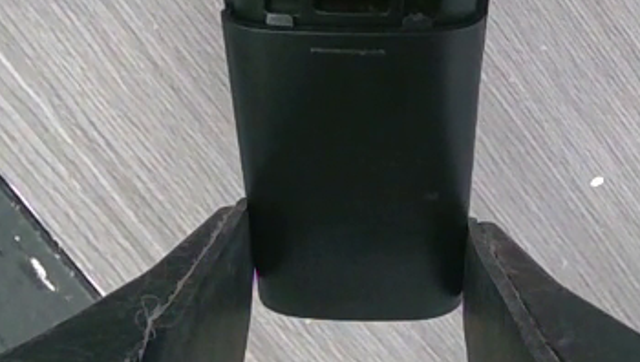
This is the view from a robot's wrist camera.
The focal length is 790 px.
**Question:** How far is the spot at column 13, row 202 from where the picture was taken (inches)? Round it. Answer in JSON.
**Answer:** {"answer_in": 13}

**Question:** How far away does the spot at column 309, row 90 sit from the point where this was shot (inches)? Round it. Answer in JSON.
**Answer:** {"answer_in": 5}

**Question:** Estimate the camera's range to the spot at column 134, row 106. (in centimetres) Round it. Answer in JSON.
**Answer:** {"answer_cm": 31}

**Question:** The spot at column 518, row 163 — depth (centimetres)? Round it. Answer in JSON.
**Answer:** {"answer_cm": 33}

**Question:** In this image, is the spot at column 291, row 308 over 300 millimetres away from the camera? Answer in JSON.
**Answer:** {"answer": false}

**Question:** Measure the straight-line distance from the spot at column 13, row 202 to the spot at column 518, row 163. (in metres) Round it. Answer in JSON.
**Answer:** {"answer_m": 0.20}

